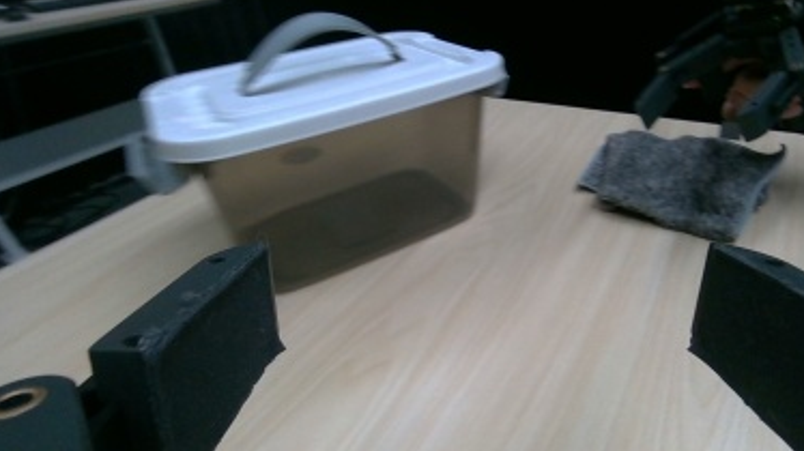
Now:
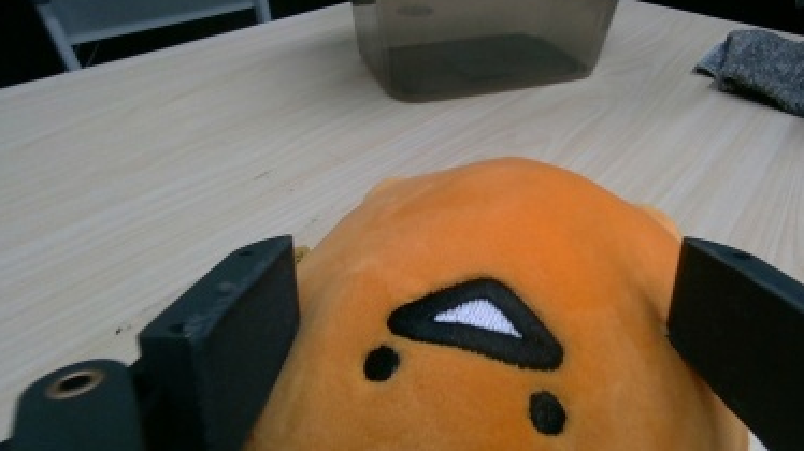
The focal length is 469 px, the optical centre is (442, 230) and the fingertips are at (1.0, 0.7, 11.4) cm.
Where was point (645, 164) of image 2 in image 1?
[525, 337]
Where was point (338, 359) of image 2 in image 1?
out of view
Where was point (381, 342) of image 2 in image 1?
out of view
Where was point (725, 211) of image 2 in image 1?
[607, 393]
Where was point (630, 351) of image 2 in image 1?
out of view
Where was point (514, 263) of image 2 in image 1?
out of view
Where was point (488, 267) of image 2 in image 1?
out of view
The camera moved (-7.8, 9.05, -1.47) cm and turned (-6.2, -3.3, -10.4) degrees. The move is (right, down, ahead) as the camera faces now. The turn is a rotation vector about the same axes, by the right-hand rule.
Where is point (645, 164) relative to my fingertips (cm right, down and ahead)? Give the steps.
Match in image 1: (525, 337)
Lens distortion: small
Without the rotation = (525, 337) rotated by (6.2, 3.3, 10.4) degrees = (535, 301)
Shift in y = 301 − 164 = 137 px
Pixels from centre = 301 − 230 = 71 px
Depth = (focal length × move down − pixels from centre × move ahead) / shift = (469 × 9.05 − 71 × (-1.47)) / 137 = (4244.45 − (-104.37)) / 137 = 4348.82 / 137 = 31.7 cm
Right of the camera = (x − centre x) × depth / focal length = (645 − 442) × 31.7 / 469 = 13.7 cm
Down from the camera = (y − centre y) × depth / focal length = (164 − 230) × 31.7 / 469 = -4.5 cm
Offset = (right, down, depth) − fingertips = (13.7, -4.5, 31.7) − (1.0, 0.7, 11.4) = (12.7, -5.2, 20.3) cm
Between the fingers? no
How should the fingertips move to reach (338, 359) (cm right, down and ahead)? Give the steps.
Match in image 1: out of view, so can't triangulate
Estimated depth ≈ 8.2 cm
Right of the camera = (x − centre x) × depth / focal length = (338 − 442) × 8.2 / 469 = -1.8 cm
Down from the camera = (y − centre y) × depth / focal length = (359 − 230) × 8.2 / 469 = 2.3 cm
Offset = (right, down, depth) − fingertips = (-1.8, 2.3, 8.2) − (1.0, 0.7, 11.4) = (-2.8, 1.6, -3.2) cm
Between the fingers? maybe
